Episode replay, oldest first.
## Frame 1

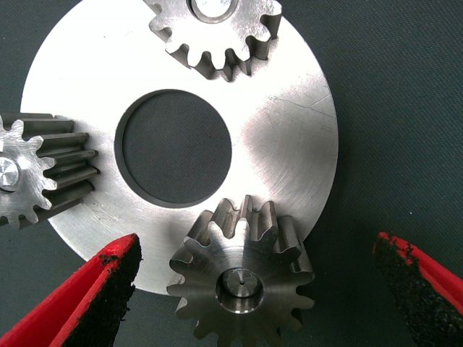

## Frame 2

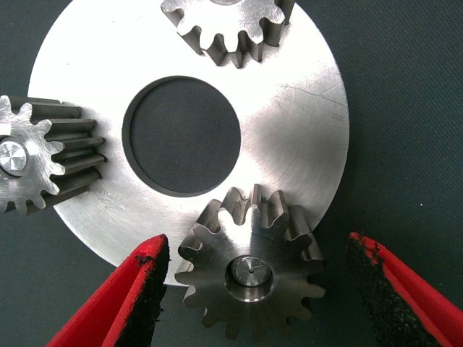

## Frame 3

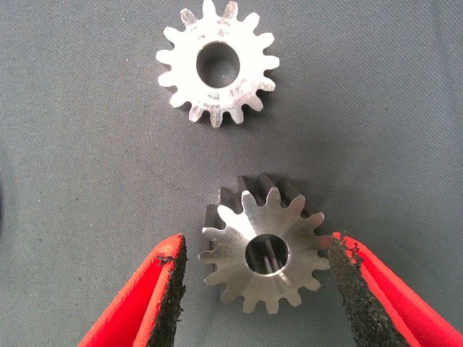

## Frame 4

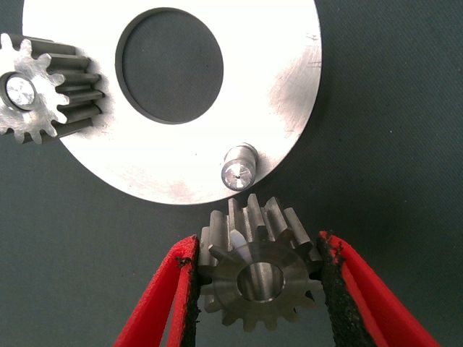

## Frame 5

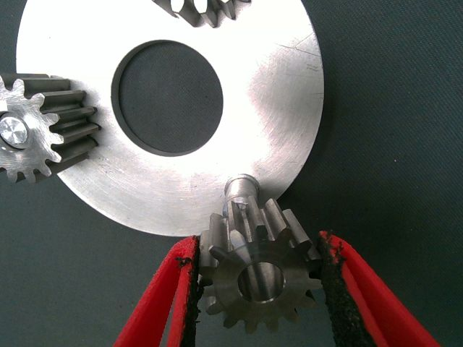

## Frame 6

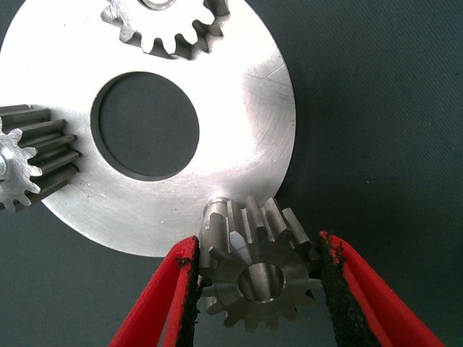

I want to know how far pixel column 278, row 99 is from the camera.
Roughly 12.2cm from the viewpoint.

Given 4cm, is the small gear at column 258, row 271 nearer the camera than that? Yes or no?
no

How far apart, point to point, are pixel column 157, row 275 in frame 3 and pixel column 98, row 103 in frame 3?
8.6cm or so.

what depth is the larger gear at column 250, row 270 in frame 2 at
Somewhere near 9.9cm.

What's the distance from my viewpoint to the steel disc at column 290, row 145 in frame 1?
Roughly 11.5cm from the viewpoint.

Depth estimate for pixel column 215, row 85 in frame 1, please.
I'd estimate 11.2cm.

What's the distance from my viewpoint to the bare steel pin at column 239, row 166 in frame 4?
Somewhere near 11.4cm.

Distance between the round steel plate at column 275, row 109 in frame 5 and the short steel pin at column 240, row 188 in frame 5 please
Somewhere around 3.8cm.

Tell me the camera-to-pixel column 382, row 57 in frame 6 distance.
About 12.4cm from the camera.

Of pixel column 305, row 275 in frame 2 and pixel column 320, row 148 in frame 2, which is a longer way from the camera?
Pixel column 320, row 148 in frame 2 lies farther out.

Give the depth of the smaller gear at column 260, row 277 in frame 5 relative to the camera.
It's 8.9cm away.

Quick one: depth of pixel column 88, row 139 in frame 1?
I'd estimate 11.9cm.

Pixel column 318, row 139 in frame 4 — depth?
Around 13.9cm.

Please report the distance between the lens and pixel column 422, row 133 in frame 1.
Its depth is about 11.8cm.

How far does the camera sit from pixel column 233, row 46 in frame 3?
I'd estimate 9.4cm.

